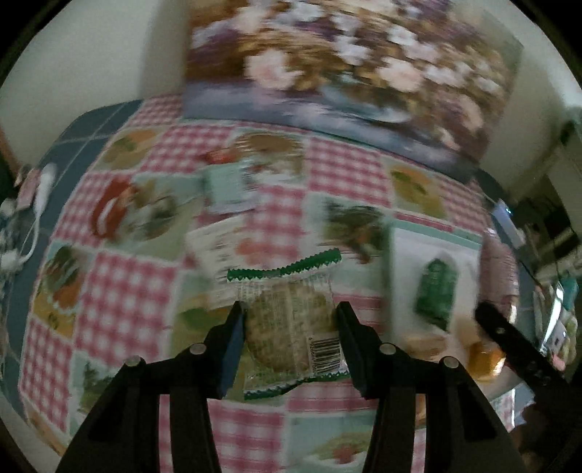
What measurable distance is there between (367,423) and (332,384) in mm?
61

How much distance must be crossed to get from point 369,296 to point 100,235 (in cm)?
32.9

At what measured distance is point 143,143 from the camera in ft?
0.93

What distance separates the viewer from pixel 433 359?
0.508 ft

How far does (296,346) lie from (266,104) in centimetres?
34.9

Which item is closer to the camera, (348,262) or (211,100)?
(348,262)

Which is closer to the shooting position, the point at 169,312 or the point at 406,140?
the point at 169,312

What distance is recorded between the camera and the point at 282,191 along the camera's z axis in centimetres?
26.7

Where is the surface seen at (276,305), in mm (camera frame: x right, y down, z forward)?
(-8, 30, 120)

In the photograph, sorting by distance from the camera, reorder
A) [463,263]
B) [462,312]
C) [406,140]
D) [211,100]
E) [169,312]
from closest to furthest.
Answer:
[169,312]
[462,312]
[463,263]
[211,100]
[406,140]

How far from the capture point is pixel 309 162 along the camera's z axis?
29.7 centimetres

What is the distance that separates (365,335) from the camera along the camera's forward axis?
0.09 metres

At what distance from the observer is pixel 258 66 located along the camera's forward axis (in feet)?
0.84

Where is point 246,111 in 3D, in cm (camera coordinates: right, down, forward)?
(-7.3, -23.0, 31.5)

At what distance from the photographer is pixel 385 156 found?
338 mm

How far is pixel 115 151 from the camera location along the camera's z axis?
27.1 cm

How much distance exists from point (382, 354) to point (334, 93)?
0.35 metres

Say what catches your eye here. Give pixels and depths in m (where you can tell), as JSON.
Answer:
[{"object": "green packet", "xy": [434, 291], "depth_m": 0.205}, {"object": "checked tablecloth", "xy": [119, 291], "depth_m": 0.185}, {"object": "clear cookie packet", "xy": [287, 323]}]
